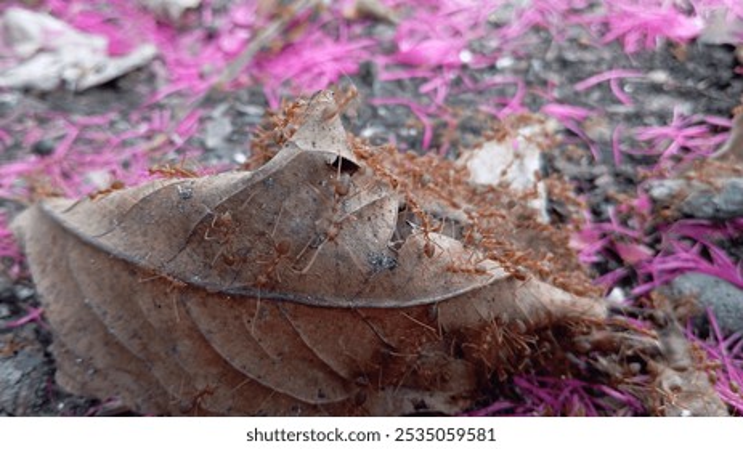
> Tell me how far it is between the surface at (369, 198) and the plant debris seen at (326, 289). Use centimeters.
1.5 centimetres.
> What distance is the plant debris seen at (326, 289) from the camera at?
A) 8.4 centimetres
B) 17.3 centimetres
B) 17.3 centimetres
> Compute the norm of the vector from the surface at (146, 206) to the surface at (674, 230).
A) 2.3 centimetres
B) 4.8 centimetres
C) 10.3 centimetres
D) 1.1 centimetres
C) 10.3 centimetres
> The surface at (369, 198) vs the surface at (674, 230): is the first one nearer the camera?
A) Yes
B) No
A) Yes
